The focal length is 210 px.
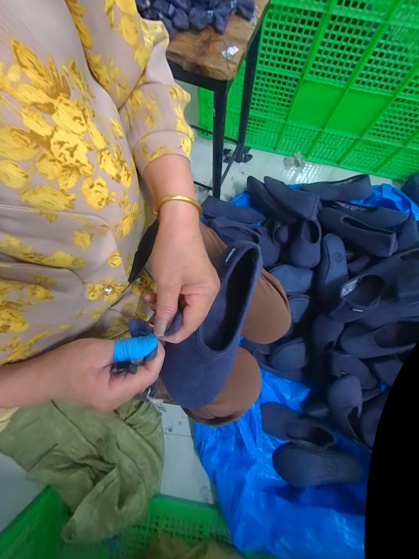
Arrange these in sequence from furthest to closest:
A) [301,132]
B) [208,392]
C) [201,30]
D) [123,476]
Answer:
[301,132], [123,476], [201,30], [208,392]

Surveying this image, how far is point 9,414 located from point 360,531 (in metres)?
0.91

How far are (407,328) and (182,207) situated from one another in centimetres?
74.2

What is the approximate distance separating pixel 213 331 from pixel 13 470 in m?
0.96

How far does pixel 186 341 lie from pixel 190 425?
623mm

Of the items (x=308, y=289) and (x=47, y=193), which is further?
(x=308, y=289)

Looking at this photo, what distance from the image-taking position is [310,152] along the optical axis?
0.93 m

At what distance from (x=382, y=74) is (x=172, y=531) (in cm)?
153.5

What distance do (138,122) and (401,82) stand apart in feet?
2.83

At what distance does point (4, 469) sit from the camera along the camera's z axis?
711 millimetres

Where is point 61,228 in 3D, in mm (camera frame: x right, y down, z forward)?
(-109, -38, 153)

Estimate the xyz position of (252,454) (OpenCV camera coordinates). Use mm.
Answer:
(131, 532, 635)

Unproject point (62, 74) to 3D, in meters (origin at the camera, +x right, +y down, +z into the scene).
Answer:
(-0.089, -0.125, 0.127)

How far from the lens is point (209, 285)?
206 mm

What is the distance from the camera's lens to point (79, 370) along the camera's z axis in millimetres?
194

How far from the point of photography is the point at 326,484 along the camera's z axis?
2.081ft

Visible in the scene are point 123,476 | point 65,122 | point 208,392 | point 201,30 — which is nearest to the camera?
point 65,122

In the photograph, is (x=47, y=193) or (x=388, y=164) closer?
(x=47, y=193)

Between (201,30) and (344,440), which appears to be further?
(344,440)

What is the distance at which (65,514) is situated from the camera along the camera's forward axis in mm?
643

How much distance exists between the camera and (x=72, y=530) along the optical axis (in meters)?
0.61

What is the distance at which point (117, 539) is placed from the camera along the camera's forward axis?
0.66 meters

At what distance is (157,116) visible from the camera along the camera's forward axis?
0.22m
